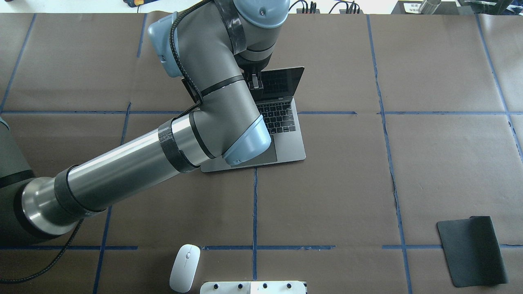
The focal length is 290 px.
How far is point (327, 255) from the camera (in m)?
0.752
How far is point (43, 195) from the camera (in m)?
0.404
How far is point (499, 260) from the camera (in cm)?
73.6
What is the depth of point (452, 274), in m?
0.738
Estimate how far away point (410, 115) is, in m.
0.897
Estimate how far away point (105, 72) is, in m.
0.940
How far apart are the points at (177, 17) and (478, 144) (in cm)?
92.0
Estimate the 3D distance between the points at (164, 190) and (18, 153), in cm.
39.7
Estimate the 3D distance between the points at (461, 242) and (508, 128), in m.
0.412
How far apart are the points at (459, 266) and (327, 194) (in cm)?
37.8
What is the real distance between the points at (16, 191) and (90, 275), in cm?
42.1
